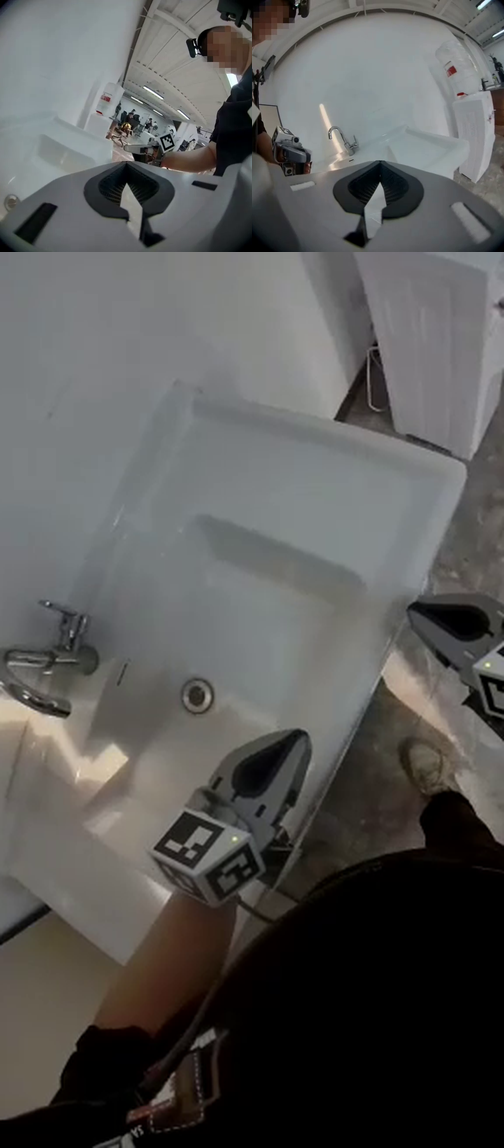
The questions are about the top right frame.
Measured point to point, the point at (361, 84) and the tap at (342, 138) are 48.2 cm apart.
From the point at (442, 126) to the point at (350, 128) it is 93.1 cm.
The tap at (342, 138) sits 56.6 cm from the camera.
The point at (348, 115) and the point at (317, 95) sit about 40.5 cm from each other.
Taking depth into account, the point at (423, 92) and the point at (409, 105) are 21.1 cm apart.
